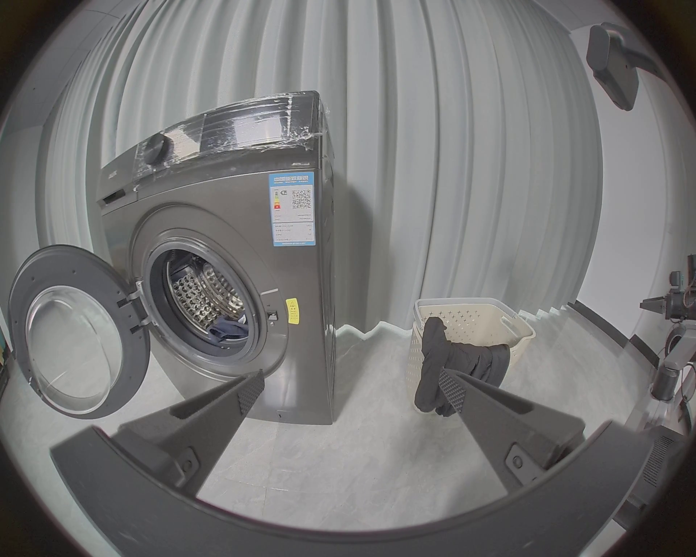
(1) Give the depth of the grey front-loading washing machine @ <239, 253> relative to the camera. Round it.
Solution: about 30 centimeters
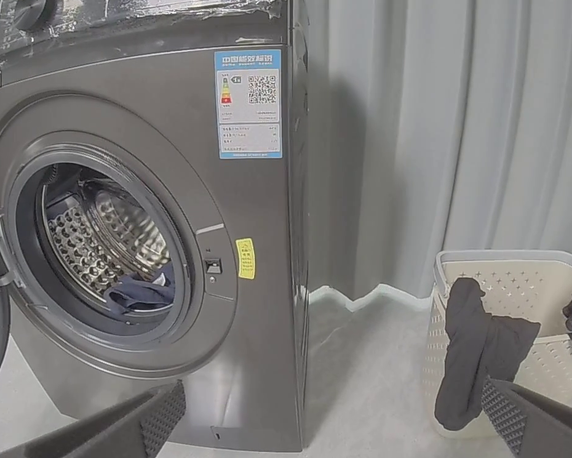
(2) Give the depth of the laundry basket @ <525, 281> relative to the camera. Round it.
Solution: about 64 centimeters
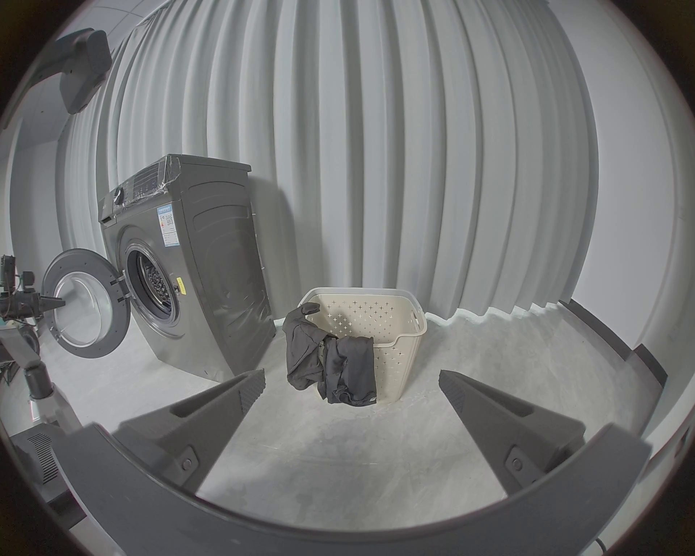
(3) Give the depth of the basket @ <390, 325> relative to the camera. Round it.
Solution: about 74 centimeters
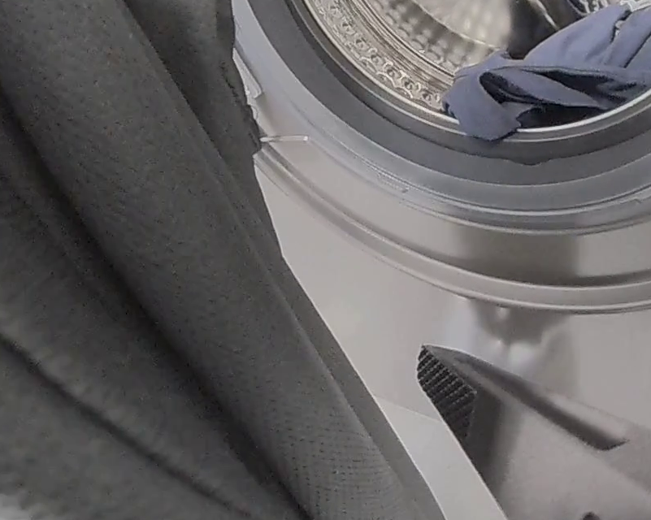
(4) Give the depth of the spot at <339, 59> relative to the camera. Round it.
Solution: about 32 centimeters
